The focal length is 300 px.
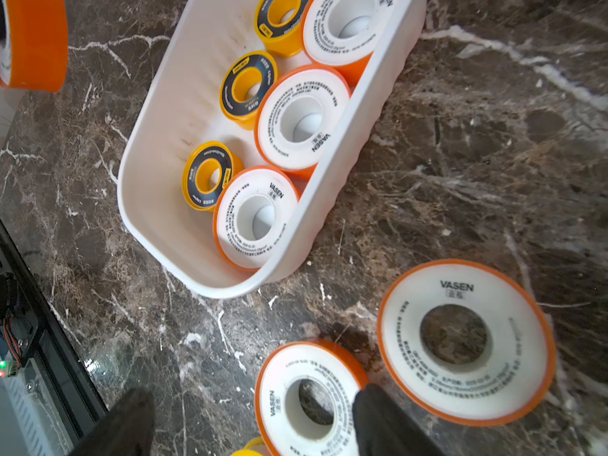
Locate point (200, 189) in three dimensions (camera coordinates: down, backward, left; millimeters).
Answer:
(-31, -246, 89)

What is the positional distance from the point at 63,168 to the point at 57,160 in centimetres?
2.5

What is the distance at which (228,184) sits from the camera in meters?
0.223

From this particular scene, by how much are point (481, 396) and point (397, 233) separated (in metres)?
0.088

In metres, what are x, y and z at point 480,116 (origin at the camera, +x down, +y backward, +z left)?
(-0.061, -0.198, -0.101)

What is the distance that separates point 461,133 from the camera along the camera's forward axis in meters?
0.200

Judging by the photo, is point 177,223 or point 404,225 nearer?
point 404,225

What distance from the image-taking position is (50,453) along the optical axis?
288 mm

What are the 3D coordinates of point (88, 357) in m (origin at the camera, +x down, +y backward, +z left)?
(0.133, -0.294, 0.236)

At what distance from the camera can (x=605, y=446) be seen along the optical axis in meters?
0.159

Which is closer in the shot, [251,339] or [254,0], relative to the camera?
[251,339]

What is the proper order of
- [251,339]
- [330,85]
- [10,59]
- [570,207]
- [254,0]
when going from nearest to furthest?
[10,59] < [570,207] < [330,85] < [251,339] < [254,0]

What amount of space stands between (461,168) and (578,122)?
0.053 metres

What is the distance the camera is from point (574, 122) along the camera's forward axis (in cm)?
18.3

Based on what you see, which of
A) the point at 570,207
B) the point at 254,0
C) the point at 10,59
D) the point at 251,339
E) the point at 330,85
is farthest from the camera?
the point at 254,0

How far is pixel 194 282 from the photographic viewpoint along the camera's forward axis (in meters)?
0.174

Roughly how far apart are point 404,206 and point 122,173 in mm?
207

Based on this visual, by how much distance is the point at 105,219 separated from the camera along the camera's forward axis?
319 millimetres

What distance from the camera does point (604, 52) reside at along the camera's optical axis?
183 millimetres

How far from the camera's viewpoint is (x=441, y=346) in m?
0.186

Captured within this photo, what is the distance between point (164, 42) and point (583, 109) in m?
0.362

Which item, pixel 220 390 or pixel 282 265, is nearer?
pixel 282 265

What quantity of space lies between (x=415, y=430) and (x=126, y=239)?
0.313 meters
